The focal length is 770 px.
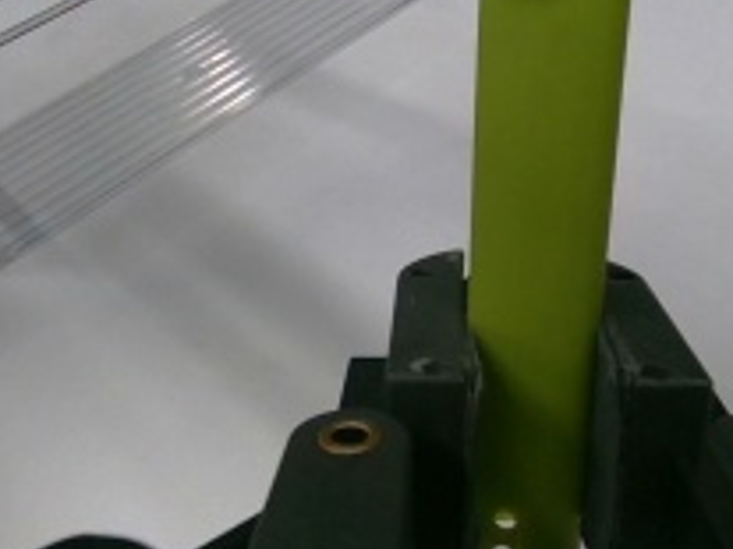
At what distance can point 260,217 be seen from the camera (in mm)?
283

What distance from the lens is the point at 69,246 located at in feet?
0.982

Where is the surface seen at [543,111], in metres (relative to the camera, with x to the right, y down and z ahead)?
(0.017, -0.016, 0.072)

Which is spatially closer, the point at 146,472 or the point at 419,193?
the point at 146,472

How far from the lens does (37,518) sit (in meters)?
0.219

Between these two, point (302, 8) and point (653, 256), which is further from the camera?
point (302, 8)

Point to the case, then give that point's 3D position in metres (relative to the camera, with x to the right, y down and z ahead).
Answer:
(547, 100), at (0.017, -0.017, 0.072)

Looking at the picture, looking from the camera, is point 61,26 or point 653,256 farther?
point 61,26

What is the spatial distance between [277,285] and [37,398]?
0.081 m

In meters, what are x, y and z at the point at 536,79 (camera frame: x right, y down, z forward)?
(0.016, -0.019, 0.072)

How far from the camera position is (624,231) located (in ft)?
0.770

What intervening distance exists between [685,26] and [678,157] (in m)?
0.085

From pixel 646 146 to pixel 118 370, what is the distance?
0.189 metres

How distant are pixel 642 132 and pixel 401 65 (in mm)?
113

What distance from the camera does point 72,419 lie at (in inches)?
9.46

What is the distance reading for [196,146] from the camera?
0.324m

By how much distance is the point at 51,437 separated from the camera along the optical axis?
0.238m

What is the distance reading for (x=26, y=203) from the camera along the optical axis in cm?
32.2
